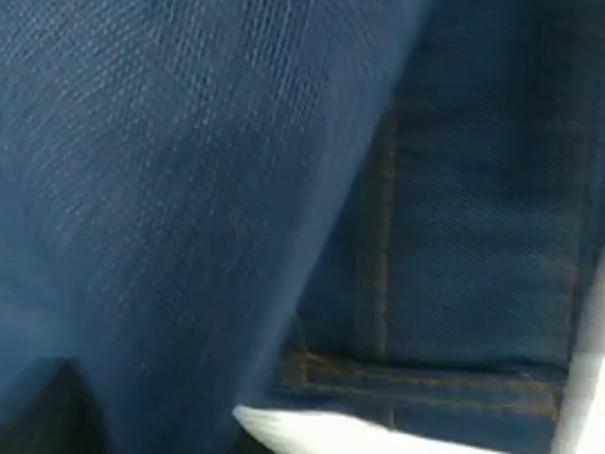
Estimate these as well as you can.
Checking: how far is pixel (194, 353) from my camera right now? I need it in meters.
Close to 0.121 m.

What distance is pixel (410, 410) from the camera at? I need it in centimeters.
23.7 cm from the camera.

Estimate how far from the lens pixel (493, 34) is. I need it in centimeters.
Around 18.8 cm.

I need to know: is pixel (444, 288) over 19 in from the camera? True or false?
False.

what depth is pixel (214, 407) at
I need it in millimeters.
It's roughly 113 mm from the lens.

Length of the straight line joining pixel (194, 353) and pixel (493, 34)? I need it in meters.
0.102 m

